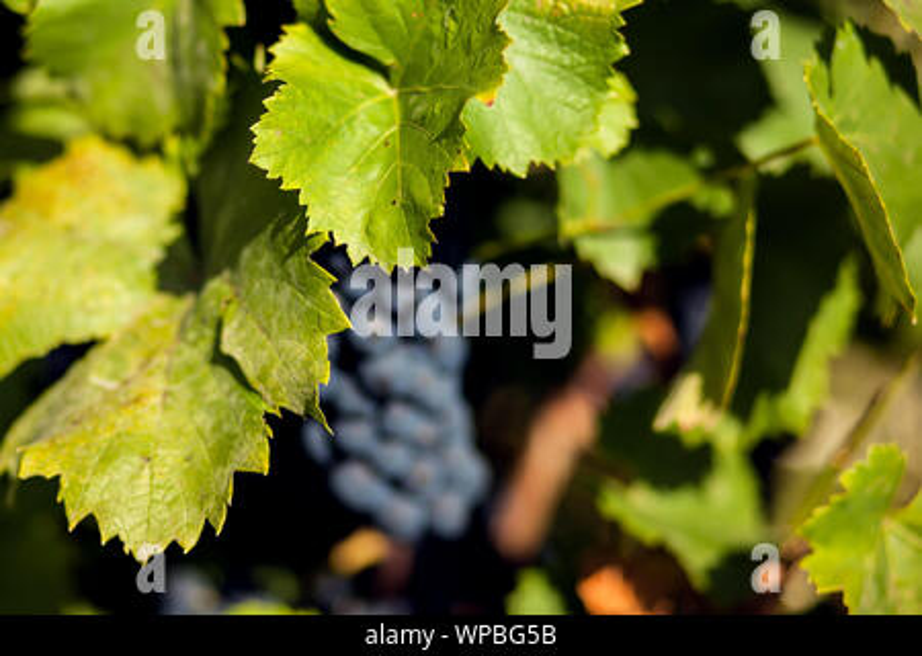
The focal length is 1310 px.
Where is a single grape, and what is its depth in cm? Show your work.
Pixel: (359, 486)
Edges: (332, 470), (388, 503)
Size in pixels = √((388 − 332)² + (503 − 470)²) = 65 px
True size ≈ 2.6 cm
Distance = focal length × true size / size in pixels = 1310 × 2.6 / 65 = 52.4 cm
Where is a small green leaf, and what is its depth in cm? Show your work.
Pixel: (718, 335)
Edges: (689, 443), (755, 183)
Size in pixels = √((755 − 689)² + (443 − 183)²) = 268 px
True size ≈ 10.4 cm
Distance = focal length × true size / size in pixels = 1310 × 10.4 / 268 = 50.8 cm
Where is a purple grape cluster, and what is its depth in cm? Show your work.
Pixel: (400, 431)
Edges: (347, 277), (431, 531)
Size in pixels = √((431 − 347)² + (531 − 277)²) = 268 px
True size ≈ 10.9 cm
Distance = focal length × true size / size in pixels = 1310 × 10.9 / 268 = 53.3 cm
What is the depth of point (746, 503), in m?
0.64
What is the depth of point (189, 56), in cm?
46.7
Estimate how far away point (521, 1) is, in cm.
43.8
